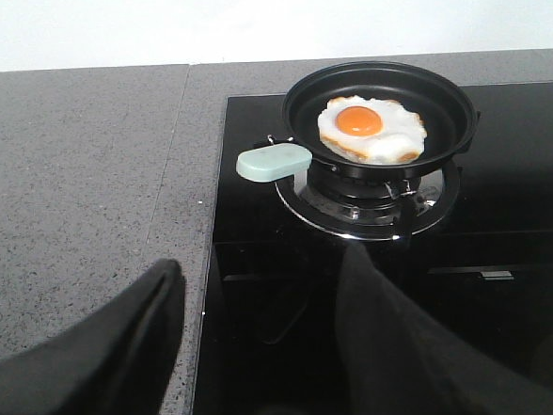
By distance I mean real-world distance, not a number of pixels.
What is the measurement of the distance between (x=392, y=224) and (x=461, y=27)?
382 millimetres

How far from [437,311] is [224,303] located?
0.529 feet

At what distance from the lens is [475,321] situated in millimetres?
345

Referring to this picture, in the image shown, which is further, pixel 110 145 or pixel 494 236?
pixel 110 145

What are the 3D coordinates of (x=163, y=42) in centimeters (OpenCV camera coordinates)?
(-15.8, -22.9, 63.3)

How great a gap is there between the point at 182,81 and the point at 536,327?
0.491 meters

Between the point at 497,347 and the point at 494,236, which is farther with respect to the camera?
the point at 494,236

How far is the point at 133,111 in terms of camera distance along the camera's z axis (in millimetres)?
570

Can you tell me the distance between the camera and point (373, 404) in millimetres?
99

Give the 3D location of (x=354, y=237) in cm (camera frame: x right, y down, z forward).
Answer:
(6.6, 2.6, 39.7)

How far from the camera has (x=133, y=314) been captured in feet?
0.291

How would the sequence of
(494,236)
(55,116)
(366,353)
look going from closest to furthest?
(366,353)
(494,236)
(55,116)

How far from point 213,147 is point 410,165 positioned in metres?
0.243

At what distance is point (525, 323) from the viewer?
13.47 inches

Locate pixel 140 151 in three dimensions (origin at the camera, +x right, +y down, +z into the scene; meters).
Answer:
(-0.152, -0.063, 0.511)

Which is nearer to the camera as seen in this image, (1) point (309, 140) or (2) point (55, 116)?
(1) point (309, 140)

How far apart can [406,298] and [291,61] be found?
0.595 meters

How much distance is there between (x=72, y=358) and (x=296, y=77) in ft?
1.907

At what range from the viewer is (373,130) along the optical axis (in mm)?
395

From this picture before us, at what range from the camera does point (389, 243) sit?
0.397 meters

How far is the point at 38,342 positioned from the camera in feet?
1.146

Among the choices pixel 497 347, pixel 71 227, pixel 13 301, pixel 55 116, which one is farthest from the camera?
pixel 55 116

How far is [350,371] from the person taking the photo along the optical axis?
0.117m
